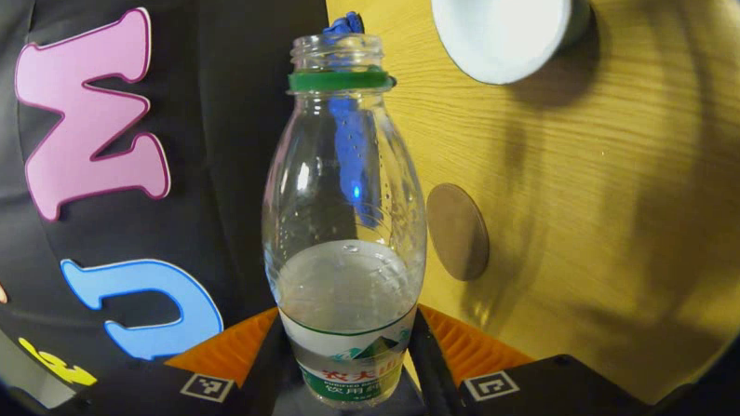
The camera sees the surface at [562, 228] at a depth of 13.8 centimetres.
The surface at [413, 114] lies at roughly 26.3 centimetres from the camera.
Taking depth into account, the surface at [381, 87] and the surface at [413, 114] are 18.8 centimetres apart.
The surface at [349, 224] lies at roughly 9.2 centimetres from the camera.
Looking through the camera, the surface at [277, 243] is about 9.7 centimetres away.
